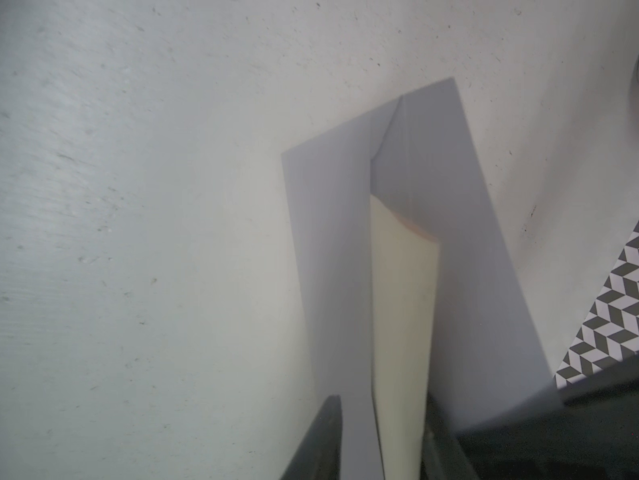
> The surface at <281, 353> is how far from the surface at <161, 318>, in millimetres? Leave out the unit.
94
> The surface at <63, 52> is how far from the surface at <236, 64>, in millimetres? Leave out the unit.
73
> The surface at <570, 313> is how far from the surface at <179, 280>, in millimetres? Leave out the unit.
583
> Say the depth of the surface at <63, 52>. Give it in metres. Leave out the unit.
0.136
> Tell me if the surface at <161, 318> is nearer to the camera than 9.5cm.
no
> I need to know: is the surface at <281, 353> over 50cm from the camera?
no
